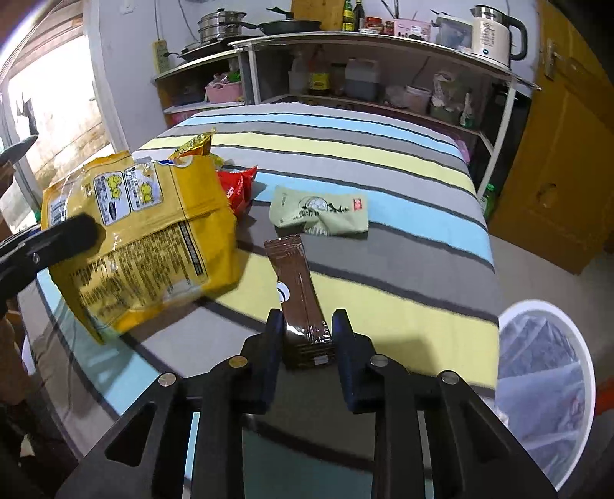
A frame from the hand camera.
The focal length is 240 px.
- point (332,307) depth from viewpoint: 5.3in.
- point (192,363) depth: 4.5in.
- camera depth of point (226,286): 5.8in.
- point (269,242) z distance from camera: 6.2in.
